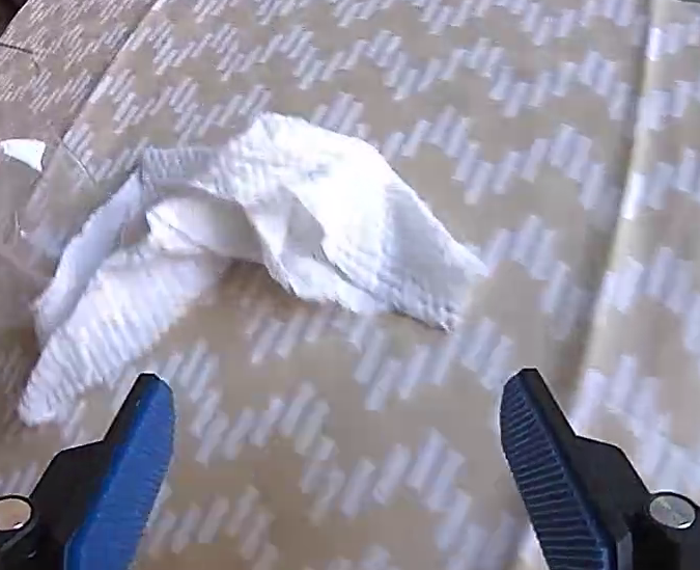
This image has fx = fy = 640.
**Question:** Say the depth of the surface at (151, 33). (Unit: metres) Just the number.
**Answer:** 0.296

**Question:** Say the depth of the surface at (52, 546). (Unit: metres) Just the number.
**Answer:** 0.072

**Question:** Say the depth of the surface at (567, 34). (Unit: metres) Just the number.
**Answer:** 0.209

